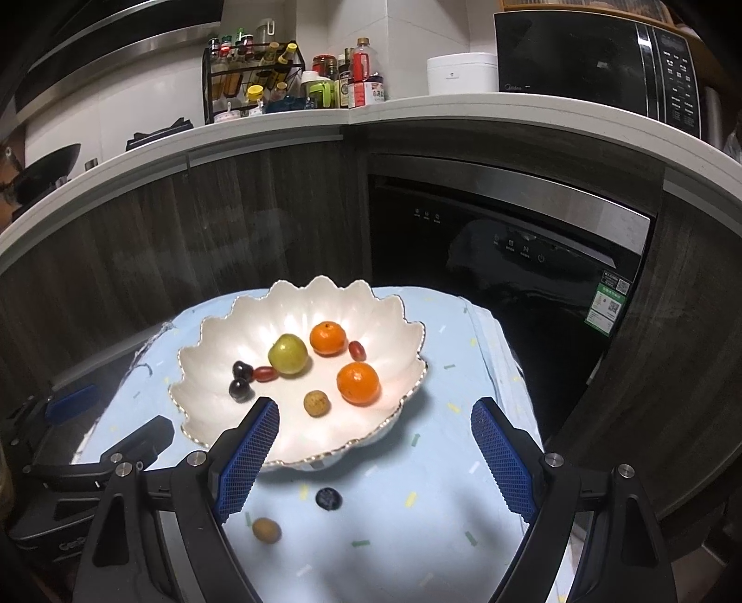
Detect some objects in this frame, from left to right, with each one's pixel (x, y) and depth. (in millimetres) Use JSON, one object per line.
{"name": "blueberry", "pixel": [239, 389], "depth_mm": 294}
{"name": "blueberry", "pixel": [241, 370], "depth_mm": 318}
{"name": "brown longan fruit", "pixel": [265, 529], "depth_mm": 175}
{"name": "brown longan fruit", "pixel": [316, 403], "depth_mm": 278}
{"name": "blueberry", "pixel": [329, 499], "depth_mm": 207}
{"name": "white scalloped bowl", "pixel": [393, 344], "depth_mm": 337}
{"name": "black built-in dishwasher", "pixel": [558, 265], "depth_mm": 339}

